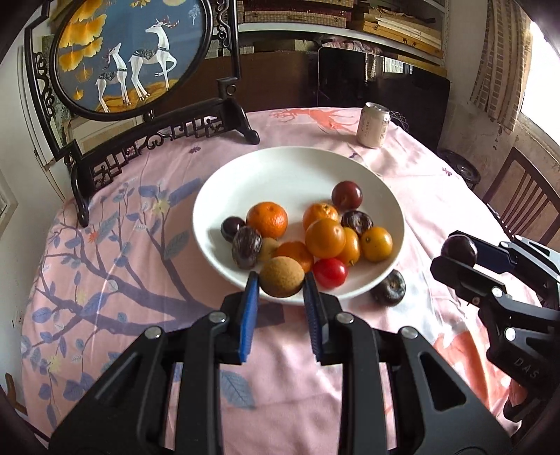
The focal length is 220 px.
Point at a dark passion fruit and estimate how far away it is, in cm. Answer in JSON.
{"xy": [247, 240], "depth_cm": 19.5}
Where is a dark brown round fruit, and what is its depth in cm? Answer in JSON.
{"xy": [347, 196], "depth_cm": 25.6}
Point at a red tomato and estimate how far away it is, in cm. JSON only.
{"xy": [329, 272], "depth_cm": 18.7}
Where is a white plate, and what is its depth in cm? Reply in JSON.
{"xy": [294, 177], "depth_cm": 32.6}
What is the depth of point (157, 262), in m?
0.228
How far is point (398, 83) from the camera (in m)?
1.382
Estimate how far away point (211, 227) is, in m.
0.243
